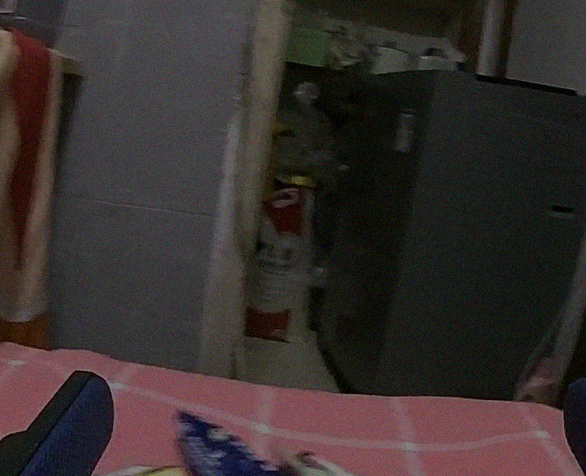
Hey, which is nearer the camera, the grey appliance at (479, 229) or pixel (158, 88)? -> Pixel (158, 88), I think.
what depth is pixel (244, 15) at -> It's roughly 0.64 m from the lens.
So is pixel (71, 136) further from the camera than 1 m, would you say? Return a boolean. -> False
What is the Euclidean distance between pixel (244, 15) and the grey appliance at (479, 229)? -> Best guess: 0.73 m.
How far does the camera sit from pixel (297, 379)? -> The camera is 1.46 m from pixel (297, 379).
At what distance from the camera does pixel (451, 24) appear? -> Estimated at 1.91 m.
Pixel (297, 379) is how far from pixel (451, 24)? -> 1.44 m or so.
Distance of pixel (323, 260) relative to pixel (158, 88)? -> My estimate is 1.13 m.
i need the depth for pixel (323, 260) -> Depth: 1.71 m.
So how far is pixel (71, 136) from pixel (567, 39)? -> Roughly 1.39 m.
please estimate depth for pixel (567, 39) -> Its depth is about 1.36 m.
